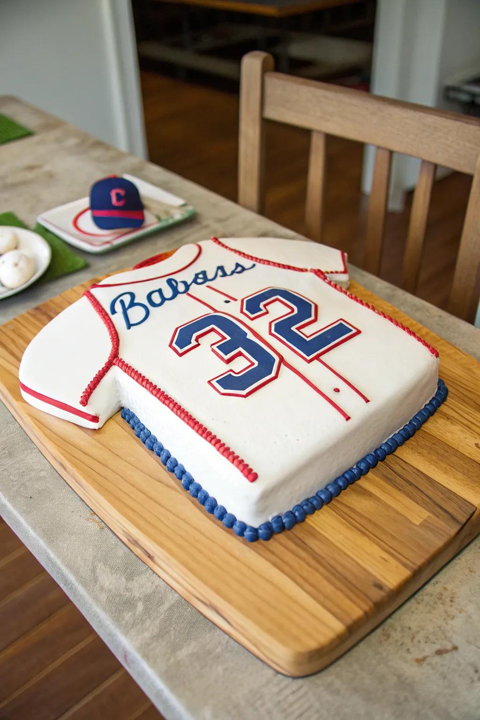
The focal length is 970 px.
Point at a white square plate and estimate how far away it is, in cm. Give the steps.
Location: (106, 240)
Opposite edges: (44, 226), (191, 206)
Size in pixels = √((191 - 44)² + (226 - 206)²) = 148 px
True size ≈ 18.9 cm
Distance from the camera = focal length × true size / size in pixels = 970 × 18.9 / 148 = 123.9 cm
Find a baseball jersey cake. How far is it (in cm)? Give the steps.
Location: (241, 373)
Opposite edges: (33, 338), (434, 408)
Size in pixels = √((434 - 33)² + (408 - 338)²) = 407 px
True size ≈ 37.8 cm
Distance from the camera = focal length × true size / size in pixels = 970 × 37.8 / 407 = 90.1 cm
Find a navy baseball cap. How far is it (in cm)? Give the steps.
Location: (116, 204)
Opposite edges: (93, 184), (142, 225)
Size in pixels = √((142 - 93)² + (225 - 184)²) = 64 px
True size ≈ 7.8 cm
Distance from the camera = focal length × true size / size in pixels = 970 × 7.8 / 64 = 118.2 cm
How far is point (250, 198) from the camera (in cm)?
137.0
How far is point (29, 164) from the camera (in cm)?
141.4
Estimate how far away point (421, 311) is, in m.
1.092
